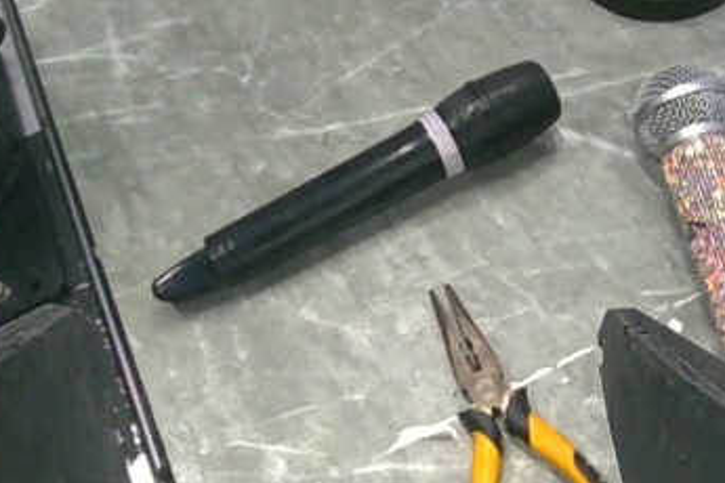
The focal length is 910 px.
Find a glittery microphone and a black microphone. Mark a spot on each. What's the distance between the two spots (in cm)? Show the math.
Glittery microphone: at (686, 106), depth: about 44.9 cm
Black microphone: at (488, 120), depth: about 47.6 cm
Difference in the image plane: about 9.4 cm
Depth difference = 47.6 - 44.9 = 2.7 cm
Straight-line distance = sqrt(difference in the image plane^2 + depth difference^2) = sqrt(9.4^2 + 2.7^2) = 9.8 cm
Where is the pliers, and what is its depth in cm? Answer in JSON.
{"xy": [501, 414], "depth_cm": 43.5}
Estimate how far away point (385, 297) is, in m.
0.479
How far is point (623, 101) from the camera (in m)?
0.511
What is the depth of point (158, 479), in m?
0.453
